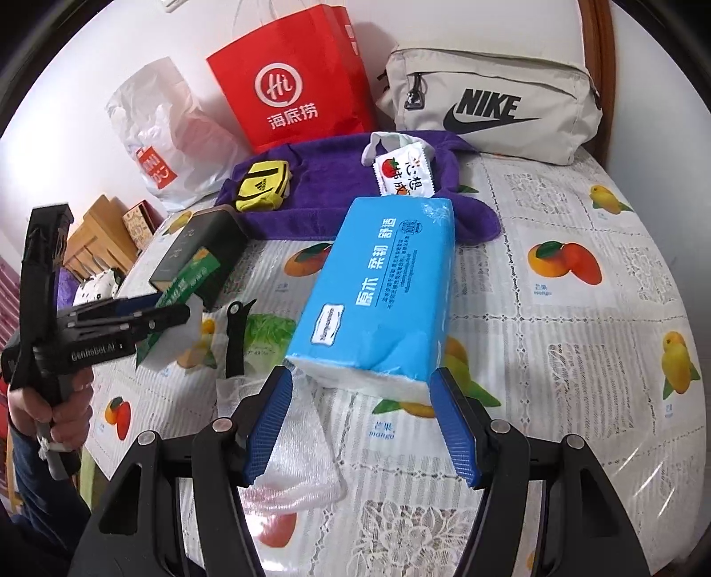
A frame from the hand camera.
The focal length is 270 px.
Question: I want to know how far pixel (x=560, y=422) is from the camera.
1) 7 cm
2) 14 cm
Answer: 2) 14 cm

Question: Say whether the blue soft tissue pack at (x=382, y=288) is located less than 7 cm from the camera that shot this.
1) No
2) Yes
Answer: 1) No

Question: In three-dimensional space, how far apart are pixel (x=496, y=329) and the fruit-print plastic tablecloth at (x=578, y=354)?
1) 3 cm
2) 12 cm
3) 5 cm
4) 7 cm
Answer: 4) 7 cm

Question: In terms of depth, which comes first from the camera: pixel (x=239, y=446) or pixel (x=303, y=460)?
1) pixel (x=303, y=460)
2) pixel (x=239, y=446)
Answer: 2) pixel (x=239, y=446)

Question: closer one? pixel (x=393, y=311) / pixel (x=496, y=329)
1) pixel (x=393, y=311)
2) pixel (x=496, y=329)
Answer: 1) pixel (x=393, y=311)

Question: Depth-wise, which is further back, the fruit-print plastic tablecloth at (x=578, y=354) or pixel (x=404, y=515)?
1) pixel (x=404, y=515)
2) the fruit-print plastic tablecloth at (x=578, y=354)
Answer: 2) the fruit-print plastic tablecloth at (x=578, y=354)

